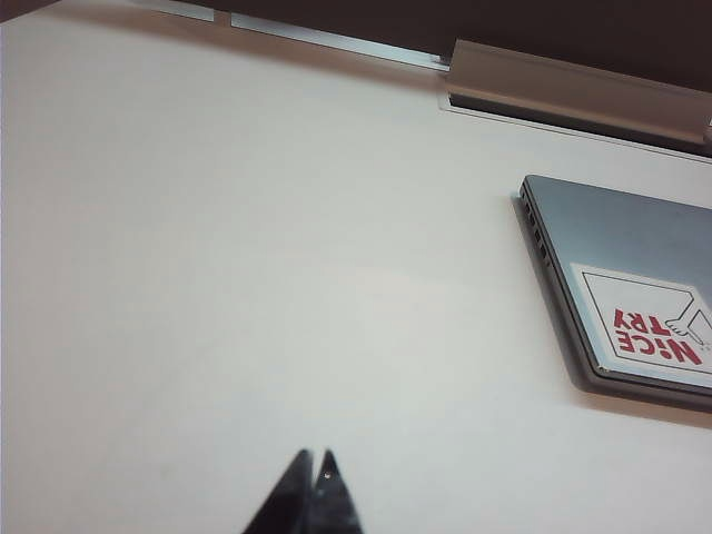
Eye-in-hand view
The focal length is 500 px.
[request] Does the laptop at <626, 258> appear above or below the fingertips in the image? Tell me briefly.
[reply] The laptop at <626, 258> appears above the fingertips in the image.
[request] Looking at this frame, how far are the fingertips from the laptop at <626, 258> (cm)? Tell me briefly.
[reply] 34.4 cm, roughly.
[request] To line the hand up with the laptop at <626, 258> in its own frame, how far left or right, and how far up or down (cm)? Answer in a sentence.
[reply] It's 19.8 cm right and 9.4 cm down.
